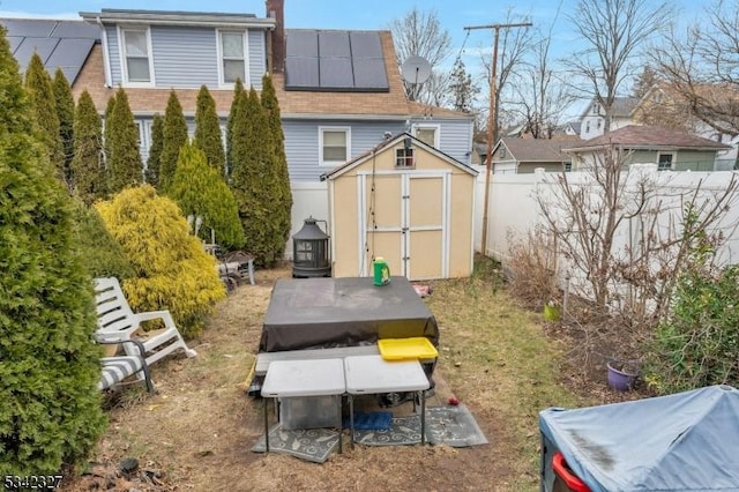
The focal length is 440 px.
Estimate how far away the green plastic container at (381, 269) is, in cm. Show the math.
Edges: (379, 256), (382, 285)
Actual span ≈ 33.6 cm
Span in pixels = √((382 − 379)² + (285 − 256)²) = 29 px
Distance from the camera = focal length × actual span ÷ span in pixels = 440 × 33.6 ÷ 29 = 509.8 cm
